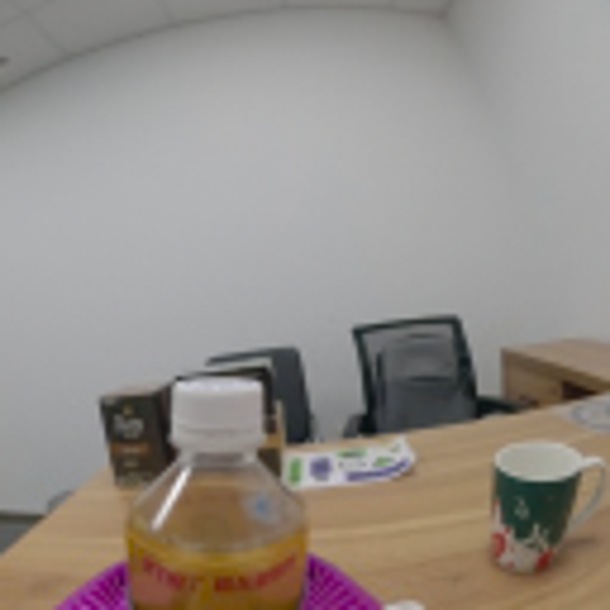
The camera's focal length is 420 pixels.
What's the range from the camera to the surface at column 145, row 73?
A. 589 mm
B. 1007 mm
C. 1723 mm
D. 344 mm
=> C
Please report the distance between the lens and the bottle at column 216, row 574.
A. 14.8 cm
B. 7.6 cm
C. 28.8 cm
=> B
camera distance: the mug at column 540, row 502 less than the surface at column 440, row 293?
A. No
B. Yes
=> B
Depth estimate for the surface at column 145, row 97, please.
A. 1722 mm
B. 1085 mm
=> A
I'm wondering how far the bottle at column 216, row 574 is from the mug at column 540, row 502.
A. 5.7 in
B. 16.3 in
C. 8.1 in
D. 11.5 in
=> D
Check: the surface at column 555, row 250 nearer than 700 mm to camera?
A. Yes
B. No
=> B
